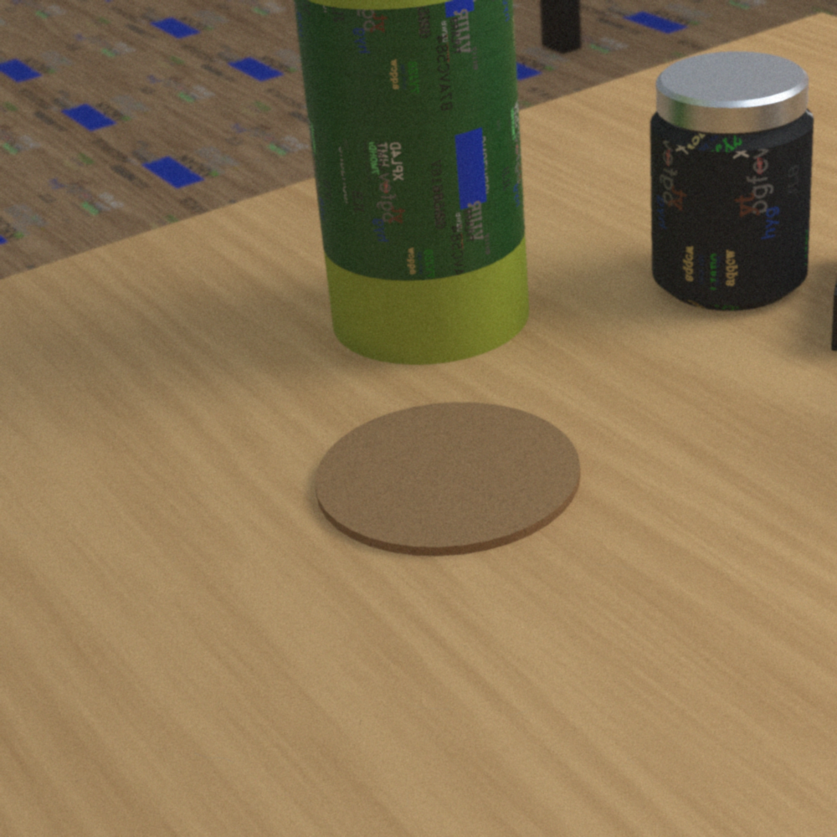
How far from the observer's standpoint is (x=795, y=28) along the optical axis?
1.061 metres

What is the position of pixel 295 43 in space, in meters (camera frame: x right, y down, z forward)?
(-0.235, -0.713, 3.297)

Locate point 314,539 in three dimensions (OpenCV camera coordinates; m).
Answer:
(-0.038, 0.044, 0.633)

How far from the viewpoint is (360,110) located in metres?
0.683

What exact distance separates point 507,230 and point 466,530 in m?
0.158

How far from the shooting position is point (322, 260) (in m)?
0.833

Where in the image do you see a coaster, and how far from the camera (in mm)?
(448,479), 652 mm

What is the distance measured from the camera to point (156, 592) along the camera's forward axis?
0.612 metres

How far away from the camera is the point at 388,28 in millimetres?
662

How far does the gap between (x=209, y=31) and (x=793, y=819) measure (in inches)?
121.15

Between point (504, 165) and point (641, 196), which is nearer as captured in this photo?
point (504, 165)

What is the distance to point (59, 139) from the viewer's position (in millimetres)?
2962

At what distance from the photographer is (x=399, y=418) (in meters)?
0.694

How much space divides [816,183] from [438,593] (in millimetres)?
372

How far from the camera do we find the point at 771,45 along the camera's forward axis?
40.87 inches

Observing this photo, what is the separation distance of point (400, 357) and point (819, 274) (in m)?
0.196

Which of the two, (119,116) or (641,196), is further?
(119,116)

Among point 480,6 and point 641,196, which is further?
point 641,196
